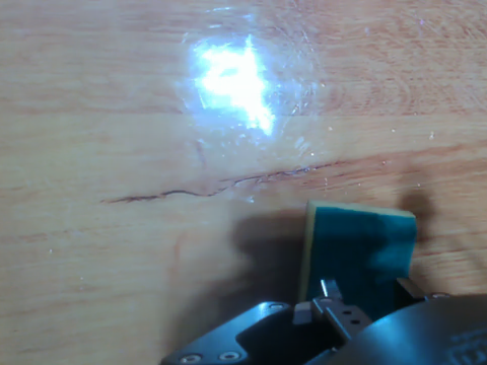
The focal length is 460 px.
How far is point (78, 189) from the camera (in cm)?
30.9
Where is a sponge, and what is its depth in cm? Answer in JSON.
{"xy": [360, 236], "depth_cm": 29.6}
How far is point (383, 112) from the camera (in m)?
0.32
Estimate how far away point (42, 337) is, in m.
0.32
